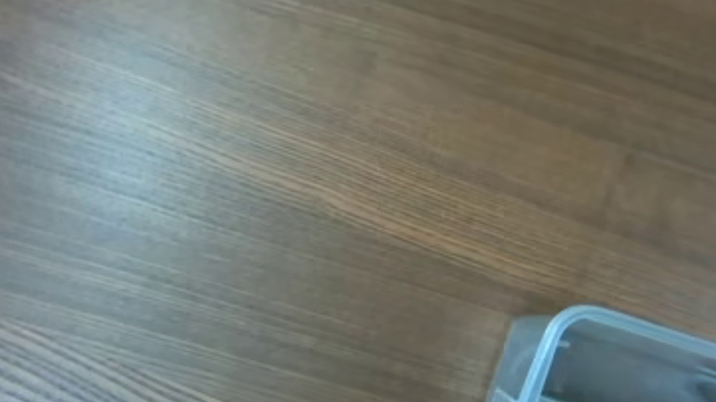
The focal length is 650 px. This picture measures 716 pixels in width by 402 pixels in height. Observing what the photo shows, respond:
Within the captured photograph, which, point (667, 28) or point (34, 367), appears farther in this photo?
point (667, 28)

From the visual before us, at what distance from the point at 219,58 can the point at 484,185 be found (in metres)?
0.174

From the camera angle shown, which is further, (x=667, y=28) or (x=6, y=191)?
(x=667, y=28)

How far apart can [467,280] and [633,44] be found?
18.0 centimetres

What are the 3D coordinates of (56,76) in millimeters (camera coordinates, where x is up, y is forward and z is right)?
(73, 379, -175)

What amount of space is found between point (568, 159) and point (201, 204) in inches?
8.59

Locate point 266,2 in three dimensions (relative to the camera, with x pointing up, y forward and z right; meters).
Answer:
(0.119, 0.389, -0.054)

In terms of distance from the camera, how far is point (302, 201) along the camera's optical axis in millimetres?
375

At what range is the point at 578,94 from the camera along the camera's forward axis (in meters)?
0.388

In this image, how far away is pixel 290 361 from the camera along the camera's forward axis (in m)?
0.365

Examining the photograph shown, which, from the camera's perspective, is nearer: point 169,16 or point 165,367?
point 165,367

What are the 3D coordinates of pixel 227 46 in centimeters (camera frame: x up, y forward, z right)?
(9.1, 38.5, -7.7)

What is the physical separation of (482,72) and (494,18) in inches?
1.38

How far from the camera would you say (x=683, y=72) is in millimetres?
392

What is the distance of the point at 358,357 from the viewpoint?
366 millimetres

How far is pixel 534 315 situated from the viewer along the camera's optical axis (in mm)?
372

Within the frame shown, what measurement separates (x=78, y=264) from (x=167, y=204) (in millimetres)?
59

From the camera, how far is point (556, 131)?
15.17 inches

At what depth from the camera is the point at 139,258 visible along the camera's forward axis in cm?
36.9

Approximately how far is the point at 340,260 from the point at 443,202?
0.069m

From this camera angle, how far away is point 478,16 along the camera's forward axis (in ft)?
1.286
